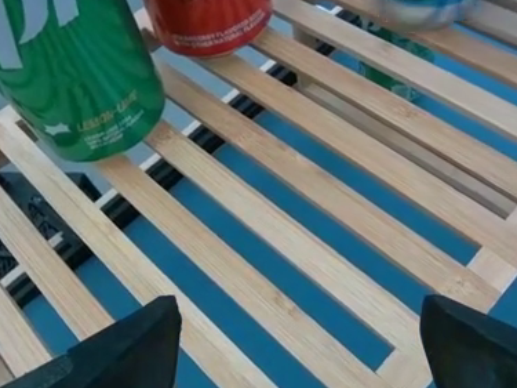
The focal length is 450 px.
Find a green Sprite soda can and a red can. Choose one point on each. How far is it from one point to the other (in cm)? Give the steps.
Green Sprite soda can: at (51, 40), depth ≈ 15.8 cm
Red can: at (207, 20), depth ≈ 21.0 cm
Offset across the image ≈ 5.9 cm
Depth offset = 21.0 - 15.8 = 5.2 cm
Total distance = sqrt(offset across the image^2 + depth offset^2) = sqrt(5.9^2 + 5.2^2) = 7.9 cm
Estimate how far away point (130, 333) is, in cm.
8.3
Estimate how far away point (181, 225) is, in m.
0.191
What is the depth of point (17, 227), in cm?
20.0
